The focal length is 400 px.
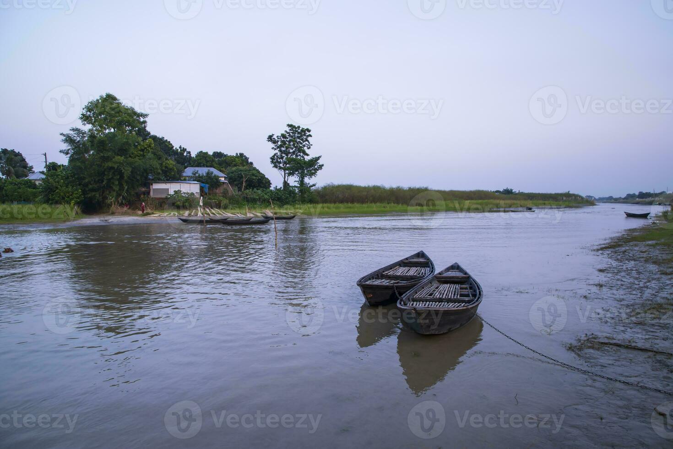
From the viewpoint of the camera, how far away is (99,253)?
14.6 m

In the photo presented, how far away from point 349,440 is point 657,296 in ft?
23.4

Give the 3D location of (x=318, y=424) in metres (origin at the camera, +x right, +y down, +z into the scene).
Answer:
(-0.17, 1.96, 3.94)

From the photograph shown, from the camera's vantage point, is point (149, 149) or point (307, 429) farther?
point (149, 149)

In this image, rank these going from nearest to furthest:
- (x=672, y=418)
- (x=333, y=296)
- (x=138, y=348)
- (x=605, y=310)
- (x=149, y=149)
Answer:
(x=672, y=418), (x=138, y=348), (x=605, y=310), (x=333, y=296), (x=149, y=149)

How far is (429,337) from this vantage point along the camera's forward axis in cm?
602

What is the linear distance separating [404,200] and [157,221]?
96.0 ft

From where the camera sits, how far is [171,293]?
350 inches

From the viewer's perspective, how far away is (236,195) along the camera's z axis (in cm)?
3703

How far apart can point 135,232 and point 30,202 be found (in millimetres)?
15827

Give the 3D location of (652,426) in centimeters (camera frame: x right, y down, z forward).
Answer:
(293, 188, 372)

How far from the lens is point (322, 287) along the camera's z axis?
31.3 ft

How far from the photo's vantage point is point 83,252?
1470 centimetres

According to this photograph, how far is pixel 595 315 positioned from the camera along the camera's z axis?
22.6ft

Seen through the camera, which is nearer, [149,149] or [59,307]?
[59,307]

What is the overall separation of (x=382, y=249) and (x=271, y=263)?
205 inches

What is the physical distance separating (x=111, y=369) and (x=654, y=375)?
258 inches

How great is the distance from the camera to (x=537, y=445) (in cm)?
356

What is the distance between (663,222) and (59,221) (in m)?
35.6

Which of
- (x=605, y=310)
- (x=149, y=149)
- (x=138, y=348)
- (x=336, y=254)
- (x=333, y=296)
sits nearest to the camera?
(x=138, y=348)

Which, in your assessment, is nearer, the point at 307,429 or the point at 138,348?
the point at 307,429

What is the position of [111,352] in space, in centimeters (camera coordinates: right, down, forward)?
(-313, 178, 558)

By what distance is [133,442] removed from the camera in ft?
11.9
